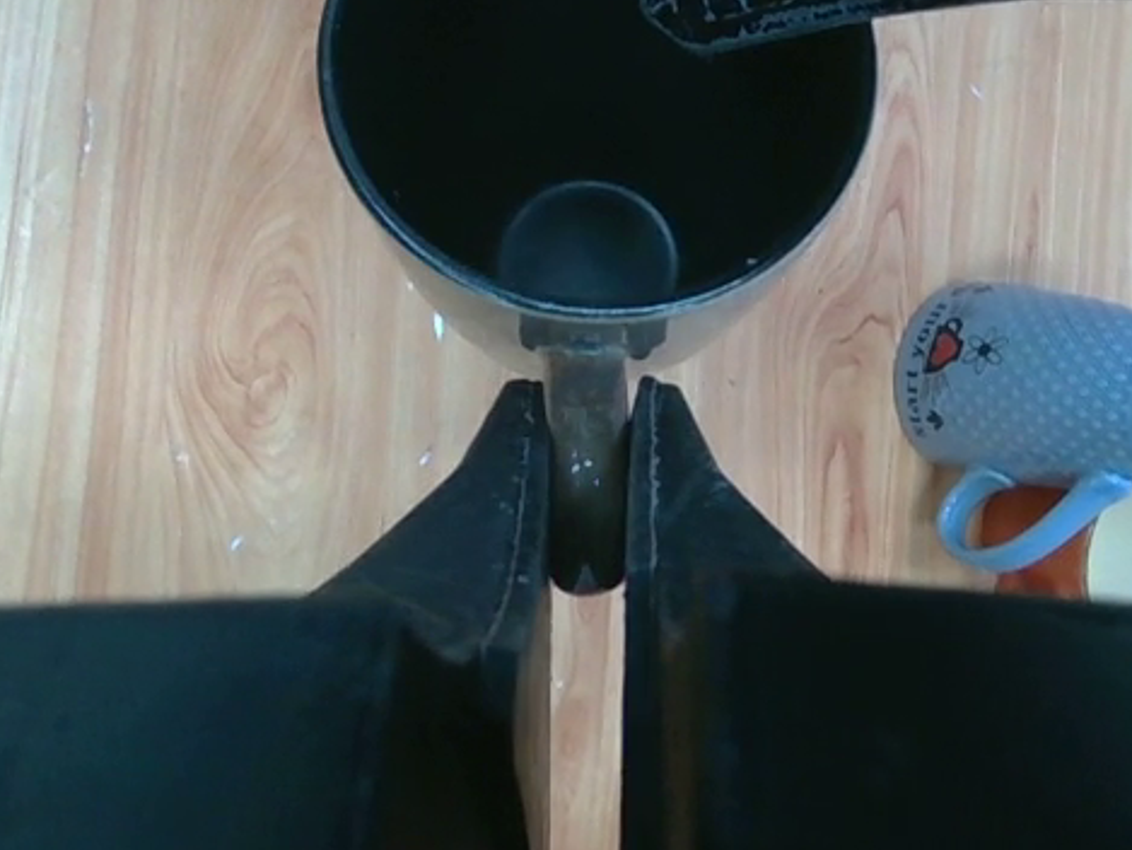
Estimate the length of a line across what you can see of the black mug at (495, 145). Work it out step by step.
Physical size ≈ 5.9 cm
Edge pixels: (320, 44), (756, 296)
Size in pixels = √((756 − 320)² + (296 − 44)²) = 504 px
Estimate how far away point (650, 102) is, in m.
0.170
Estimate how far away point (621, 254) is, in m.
0.184
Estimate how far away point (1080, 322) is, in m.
0.317
